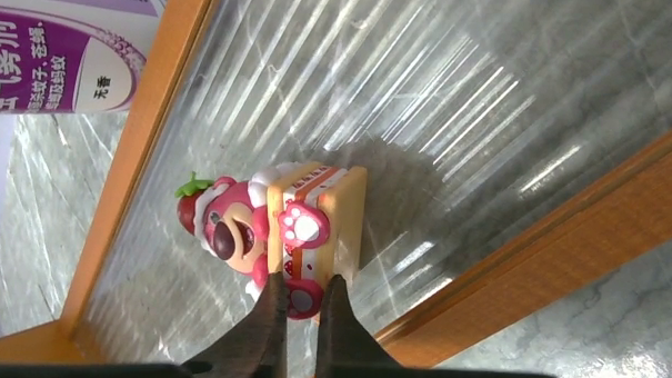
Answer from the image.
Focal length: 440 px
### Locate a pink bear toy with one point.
x=256, y=230

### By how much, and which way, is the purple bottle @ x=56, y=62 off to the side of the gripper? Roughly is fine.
Left: 114 millimetres.

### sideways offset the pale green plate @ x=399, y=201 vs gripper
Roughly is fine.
I can't find the pale green plate in this picture.

